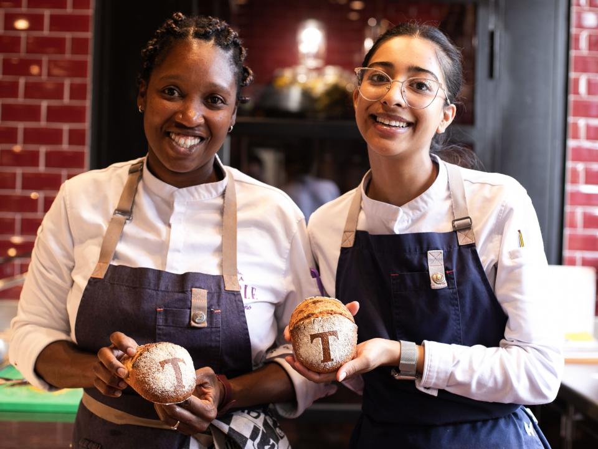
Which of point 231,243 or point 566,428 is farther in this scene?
point 566,428

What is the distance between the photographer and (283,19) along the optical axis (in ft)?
10.8

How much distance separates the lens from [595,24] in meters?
3.05

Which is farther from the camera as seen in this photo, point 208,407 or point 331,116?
point 331,116

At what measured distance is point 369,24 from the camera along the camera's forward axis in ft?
10.9

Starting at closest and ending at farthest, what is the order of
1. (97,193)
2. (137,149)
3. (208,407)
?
(208,407) < (97,193) < (137,149)

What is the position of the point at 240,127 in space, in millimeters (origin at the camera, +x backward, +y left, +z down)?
(-3135, 277, -455)

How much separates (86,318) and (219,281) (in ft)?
1.06

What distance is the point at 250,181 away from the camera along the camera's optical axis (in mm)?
1780

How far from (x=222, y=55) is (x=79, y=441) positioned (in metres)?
1.00

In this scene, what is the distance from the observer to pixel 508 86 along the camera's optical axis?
3.07m

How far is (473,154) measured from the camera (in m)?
1.93

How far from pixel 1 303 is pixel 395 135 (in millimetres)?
2075

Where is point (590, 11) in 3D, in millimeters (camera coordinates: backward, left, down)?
(-3062, -1340, -977)

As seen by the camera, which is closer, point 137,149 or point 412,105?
point 412,105

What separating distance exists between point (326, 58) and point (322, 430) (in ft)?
6.07

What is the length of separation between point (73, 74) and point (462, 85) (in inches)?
75.8

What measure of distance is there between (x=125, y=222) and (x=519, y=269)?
3.10ft

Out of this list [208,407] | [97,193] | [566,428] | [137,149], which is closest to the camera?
[208,407]

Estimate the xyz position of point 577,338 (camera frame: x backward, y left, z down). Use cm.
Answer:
(-260, -109, 44)

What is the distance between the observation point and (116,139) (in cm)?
297

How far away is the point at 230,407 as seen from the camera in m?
1.54

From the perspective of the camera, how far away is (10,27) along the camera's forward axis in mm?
2996
